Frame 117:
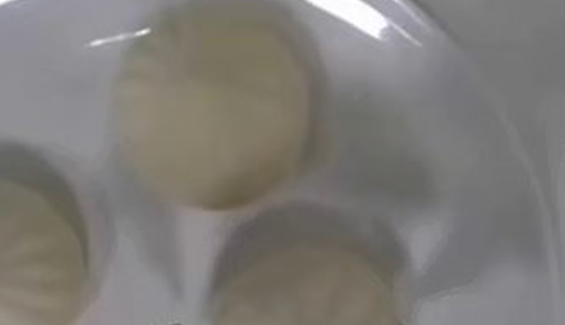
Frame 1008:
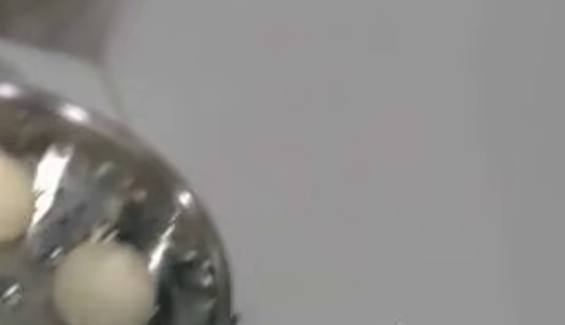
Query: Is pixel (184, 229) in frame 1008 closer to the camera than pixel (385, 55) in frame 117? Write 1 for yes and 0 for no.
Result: 0
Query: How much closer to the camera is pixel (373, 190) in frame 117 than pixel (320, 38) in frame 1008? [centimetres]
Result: 34.8 cm
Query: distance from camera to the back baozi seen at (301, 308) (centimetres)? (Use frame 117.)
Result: Approximately 23.0 cm
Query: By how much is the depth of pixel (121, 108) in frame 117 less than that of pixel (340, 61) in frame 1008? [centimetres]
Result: 35.2 cm
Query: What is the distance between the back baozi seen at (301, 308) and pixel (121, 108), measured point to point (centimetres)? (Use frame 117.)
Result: Approximately 10.8 cm
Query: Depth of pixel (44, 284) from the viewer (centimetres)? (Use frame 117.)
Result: Approximately 20.8 cm
